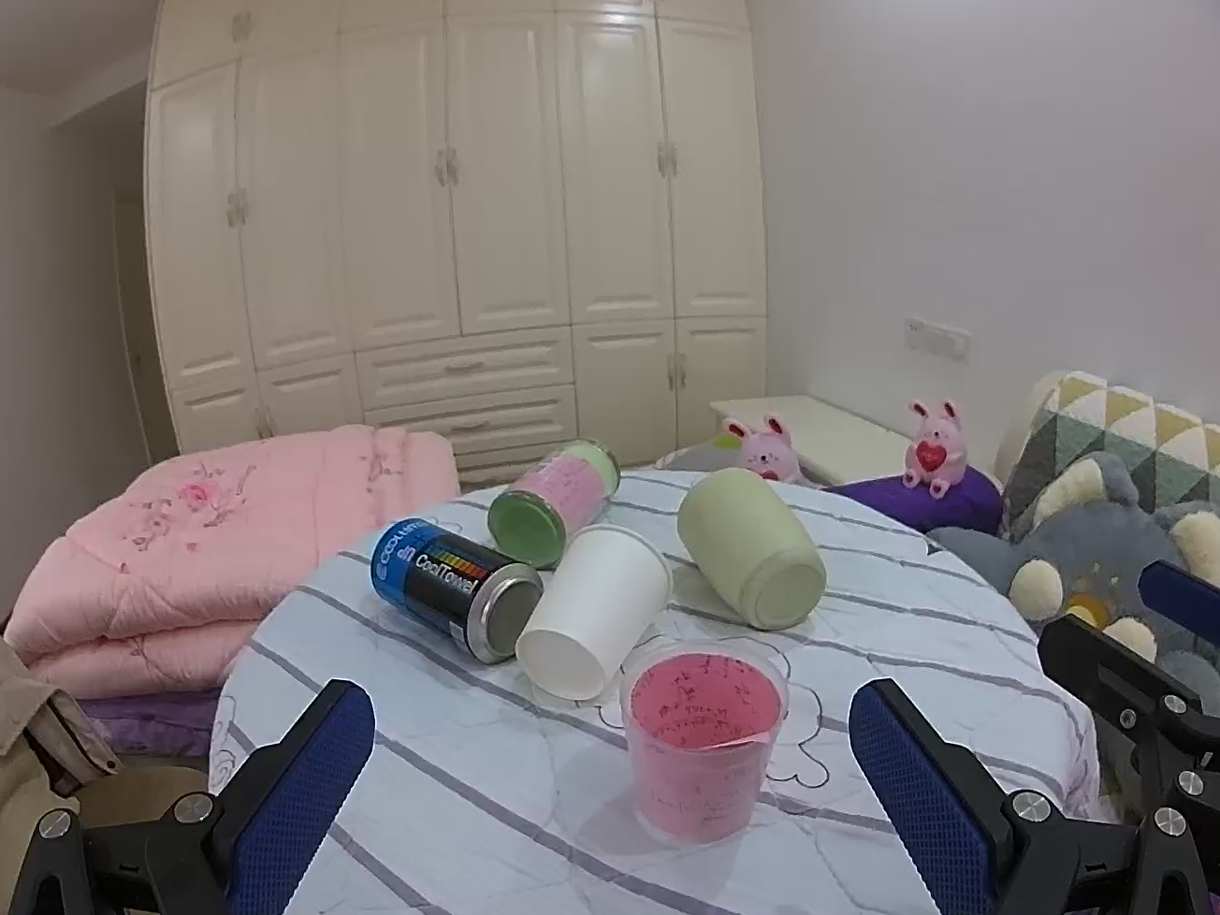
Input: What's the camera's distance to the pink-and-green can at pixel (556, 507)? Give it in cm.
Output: 41.7 centimeters
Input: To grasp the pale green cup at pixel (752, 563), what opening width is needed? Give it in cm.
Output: 7.1 centimeters
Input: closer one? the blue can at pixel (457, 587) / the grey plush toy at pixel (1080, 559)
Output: the blue can
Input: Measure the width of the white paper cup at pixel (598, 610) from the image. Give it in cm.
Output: 5.9 centimeters
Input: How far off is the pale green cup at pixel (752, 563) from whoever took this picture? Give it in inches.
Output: 13.2 inches
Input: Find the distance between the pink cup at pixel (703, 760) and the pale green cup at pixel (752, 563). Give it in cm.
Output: 16.8 centimeters
